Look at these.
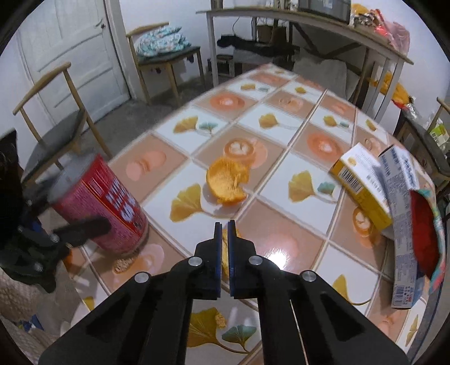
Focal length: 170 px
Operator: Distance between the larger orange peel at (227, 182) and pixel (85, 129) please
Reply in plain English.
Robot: Estimated: 1774 mm.
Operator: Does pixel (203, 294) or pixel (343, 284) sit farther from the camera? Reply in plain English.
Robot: Pixel (343, 284) lies farther out.
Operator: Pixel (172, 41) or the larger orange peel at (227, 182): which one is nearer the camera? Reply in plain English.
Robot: The larger orange peel at (227, 182), it seems.
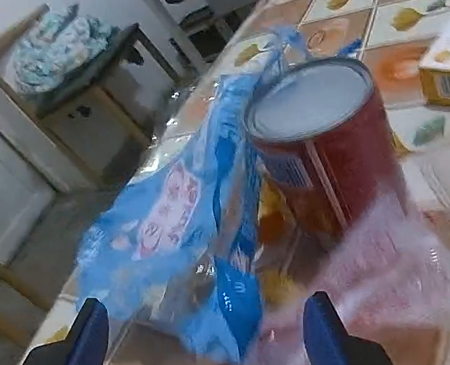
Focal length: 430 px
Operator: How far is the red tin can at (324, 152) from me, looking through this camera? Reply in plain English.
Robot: Estimated at 177 mm.
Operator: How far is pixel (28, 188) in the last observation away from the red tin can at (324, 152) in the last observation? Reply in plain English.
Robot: Looks like 1927 mm.
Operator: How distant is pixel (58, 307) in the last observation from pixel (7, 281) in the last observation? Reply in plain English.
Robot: Roughly 881 mm in a straight line.
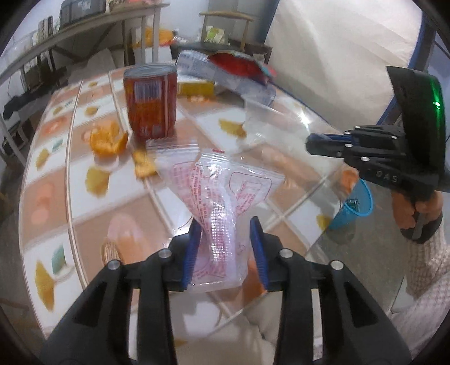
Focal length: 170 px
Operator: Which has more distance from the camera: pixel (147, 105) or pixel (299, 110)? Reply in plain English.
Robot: Probably pixel (299, 110).
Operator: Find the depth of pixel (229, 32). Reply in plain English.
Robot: 1337 mm, roughly.
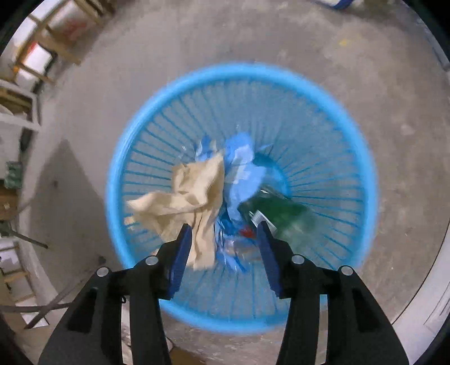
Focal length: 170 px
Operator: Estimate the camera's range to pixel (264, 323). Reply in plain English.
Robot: I'd estimate 126 mm.
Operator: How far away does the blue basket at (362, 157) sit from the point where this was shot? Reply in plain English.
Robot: 121 mm.
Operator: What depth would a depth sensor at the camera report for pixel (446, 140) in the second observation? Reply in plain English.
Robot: Close to 254 mm.
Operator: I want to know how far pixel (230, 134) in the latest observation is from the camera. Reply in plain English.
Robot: 207 mm.
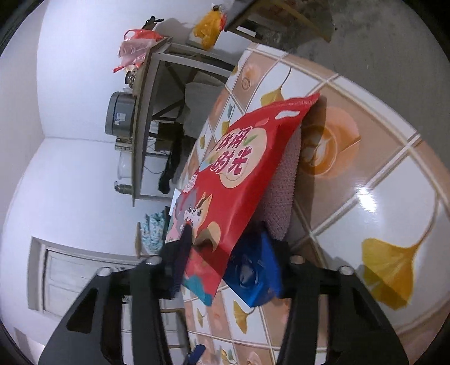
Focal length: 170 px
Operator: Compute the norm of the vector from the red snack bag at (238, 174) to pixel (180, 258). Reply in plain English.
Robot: Around 64 mm, point to point.
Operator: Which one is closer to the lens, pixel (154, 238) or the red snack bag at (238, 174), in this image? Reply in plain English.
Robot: Closer: the red snack bag at (238, 174)
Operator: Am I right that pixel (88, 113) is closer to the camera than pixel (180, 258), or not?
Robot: no
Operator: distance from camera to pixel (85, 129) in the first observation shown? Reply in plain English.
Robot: I'd estimate 1215 mm.
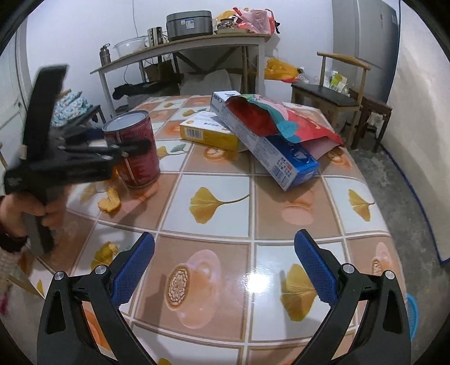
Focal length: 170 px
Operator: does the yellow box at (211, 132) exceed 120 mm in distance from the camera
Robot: yes
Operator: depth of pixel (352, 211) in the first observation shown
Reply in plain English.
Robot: Roughly 177 mm.
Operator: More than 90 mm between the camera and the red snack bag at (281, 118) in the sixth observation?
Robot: yes
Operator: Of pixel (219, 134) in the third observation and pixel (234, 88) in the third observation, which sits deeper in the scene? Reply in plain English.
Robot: It would be pixel (234, 88) in the third observation.
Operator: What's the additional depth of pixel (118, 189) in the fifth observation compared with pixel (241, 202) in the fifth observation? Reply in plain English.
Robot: Something like 1130 mm.
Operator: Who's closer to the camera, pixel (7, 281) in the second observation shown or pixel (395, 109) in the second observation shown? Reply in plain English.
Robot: Pixel (395, 109) in the second observation shown is closer to the camera.
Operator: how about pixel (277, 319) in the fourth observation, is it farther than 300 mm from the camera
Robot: no
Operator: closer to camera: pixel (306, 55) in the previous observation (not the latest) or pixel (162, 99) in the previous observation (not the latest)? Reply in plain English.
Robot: Pixel (306, 55) in the previous observation (not the latest) sits closer.
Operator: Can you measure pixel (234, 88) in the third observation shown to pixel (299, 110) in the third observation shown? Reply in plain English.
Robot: The distance is about 154 mm.
